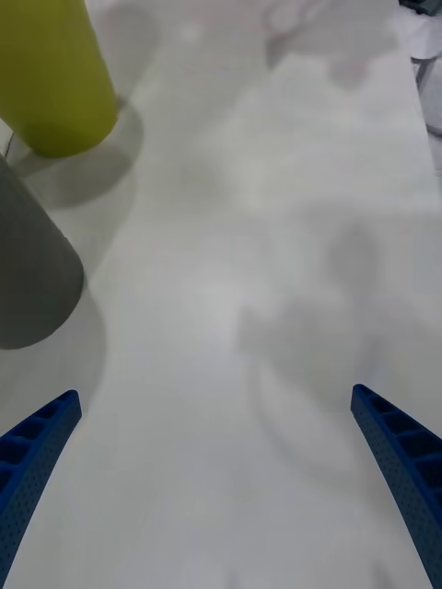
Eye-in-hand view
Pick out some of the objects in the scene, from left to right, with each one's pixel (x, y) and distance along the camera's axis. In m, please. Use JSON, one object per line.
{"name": "gray cylinder", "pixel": [41, 275], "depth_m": 0.359}
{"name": "yellow-green cup", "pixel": [57, 94], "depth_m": 0.443}

